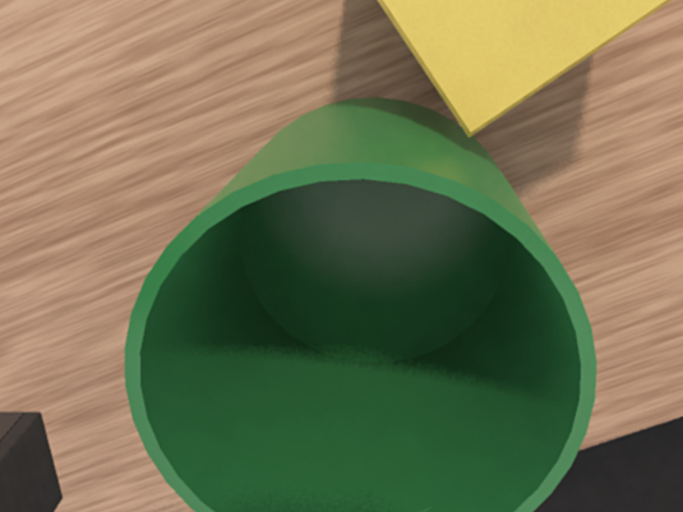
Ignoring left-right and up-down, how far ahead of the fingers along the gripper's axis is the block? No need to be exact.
7 cm
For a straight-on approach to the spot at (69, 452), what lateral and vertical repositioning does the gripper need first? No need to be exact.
Left 12 cm, then down 10 cm
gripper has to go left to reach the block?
No
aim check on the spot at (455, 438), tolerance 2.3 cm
No
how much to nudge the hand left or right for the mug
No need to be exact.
Left 1 cm
